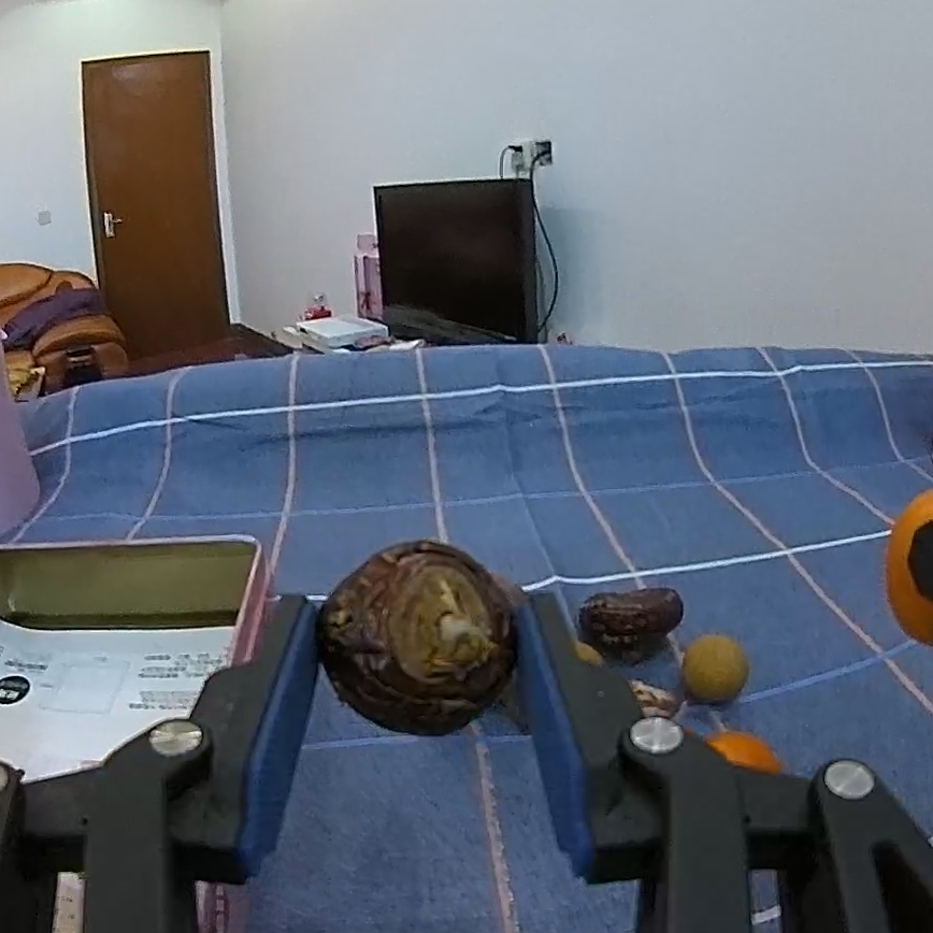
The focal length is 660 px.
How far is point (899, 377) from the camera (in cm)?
42.4
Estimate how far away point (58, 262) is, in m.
3.56
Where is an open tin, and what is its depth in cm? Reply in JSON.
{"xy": [48, 572], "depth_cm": 26.3}
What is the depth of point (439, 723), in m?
0.11
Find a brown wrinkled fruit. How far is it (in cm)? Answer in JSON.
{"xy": [419, 642], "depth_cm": 10.9}
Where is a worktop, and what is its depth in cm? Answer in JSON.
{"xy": [650, 443], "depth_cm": 41.7}
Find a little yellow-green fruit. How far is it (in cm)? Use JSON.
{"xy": [715, 671], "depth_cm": 21.2}
